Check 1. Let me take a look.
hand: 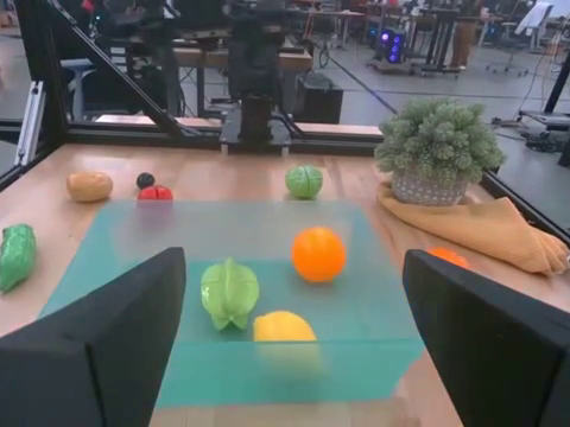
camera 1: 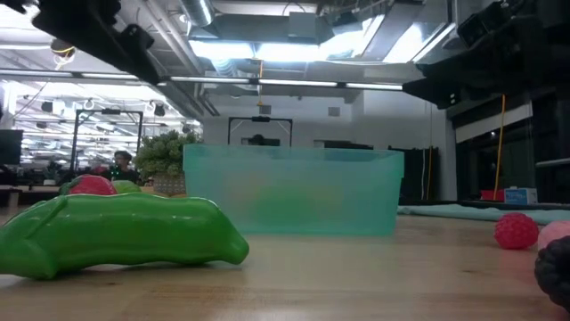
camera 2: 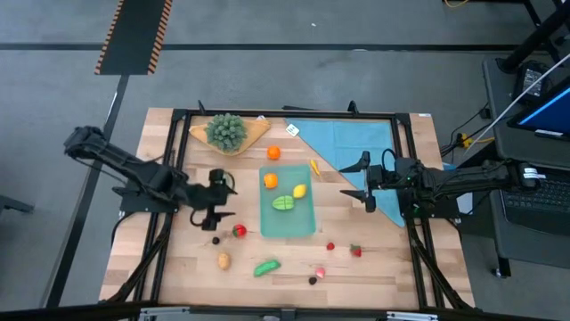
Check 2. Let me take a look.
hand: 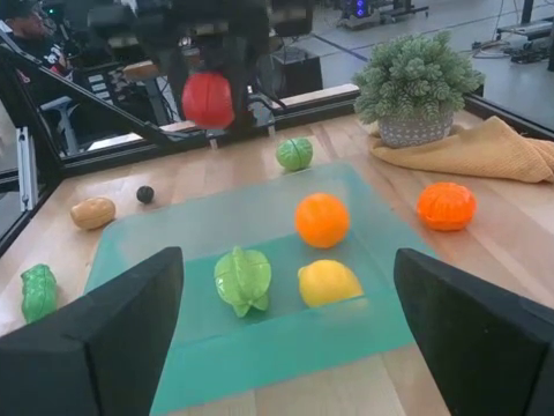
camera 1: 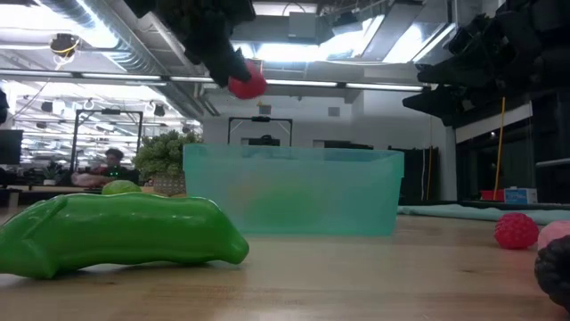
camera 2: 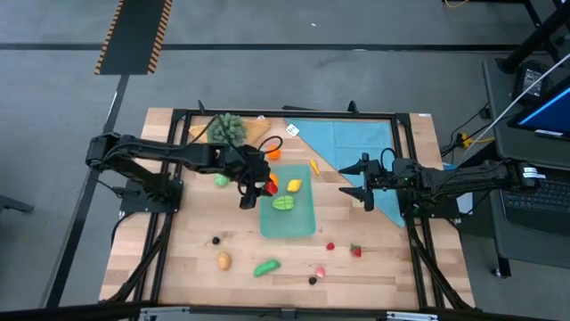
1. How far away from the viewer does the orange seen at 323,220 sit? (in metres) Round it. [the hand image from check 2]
The camera is 0.36 meters from the orange seen at 323,220.
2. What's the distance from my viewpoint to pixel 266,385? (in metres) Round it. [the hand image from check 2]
About 0.27 meters.
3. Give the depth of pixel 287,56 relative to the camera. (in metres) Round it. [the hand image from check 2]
Roughly 2.48 meters from the viewpoint.
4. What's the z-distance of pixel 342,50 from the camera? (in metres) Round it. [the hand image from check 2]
Around 4.14 meters.
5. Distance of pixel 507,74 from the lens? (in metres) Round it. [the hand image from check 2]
Approximately 3.07 meters.
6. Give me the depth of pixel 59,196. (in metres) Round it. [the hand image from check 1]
Its depth is about 0.50 meters.
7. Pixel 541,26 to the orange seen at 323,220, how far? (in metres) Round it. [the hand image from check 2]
4.00 meters
